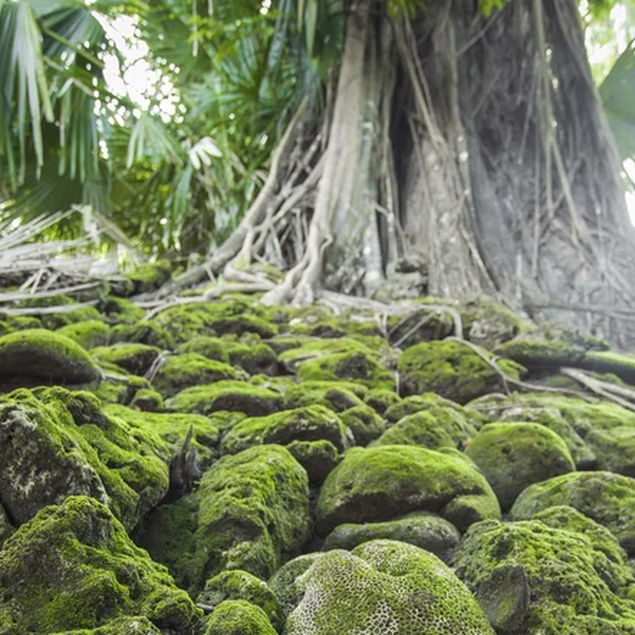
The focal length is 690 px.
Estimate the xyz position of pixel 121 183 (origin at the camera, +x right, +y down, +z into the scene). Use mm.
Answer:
(-1583, -1085, 5544)

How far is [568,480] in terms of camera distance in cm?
154

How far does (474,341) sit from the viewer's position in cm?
279

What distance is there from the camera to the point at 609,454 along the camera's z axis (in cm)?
184

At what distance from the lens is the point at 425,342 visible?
2591mm

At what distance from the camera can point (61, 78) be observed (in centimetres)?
418

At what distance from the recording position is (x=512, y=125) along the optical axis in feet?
15.2

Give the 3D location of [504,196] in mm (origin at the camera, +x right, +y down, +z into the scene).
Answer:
(1183, -767, 4349)

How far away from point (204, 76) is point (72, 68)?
4.74 ft

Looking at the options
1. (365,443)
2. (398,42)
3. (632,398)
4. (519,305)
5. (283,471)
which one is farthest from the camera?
(398,42)

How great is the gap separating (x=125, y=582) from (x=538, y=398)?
1.53 meters

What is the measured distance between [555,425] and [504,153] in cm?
304

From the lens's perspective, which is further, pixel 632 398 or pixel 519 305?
pixel 519 305

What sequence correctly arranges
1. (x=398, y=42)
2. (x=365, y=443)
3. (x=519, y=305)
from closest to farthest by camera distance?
1. (x=365, y=443)
2. (x=519, y=305)
3. (x=398, y=42)

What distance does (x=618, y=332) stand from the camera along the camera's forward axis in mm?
3653

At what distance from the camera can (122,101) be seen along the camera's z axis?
4.29 m

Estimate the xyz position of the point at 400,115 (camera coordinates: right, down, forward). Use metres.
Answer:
(0.56, -1.37, 4.65)

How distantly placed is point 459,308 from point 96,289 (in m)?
1.61

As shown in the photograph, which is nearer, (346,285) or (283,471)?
(283,471)

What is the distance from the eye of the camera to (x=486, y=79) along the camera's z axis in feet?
15.3

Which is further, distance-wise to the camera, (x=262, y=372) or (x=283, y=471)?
(x=262, y=372)

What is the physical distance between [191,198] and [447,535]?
4509 mm

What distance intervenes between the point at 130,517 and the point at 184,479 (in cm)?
22
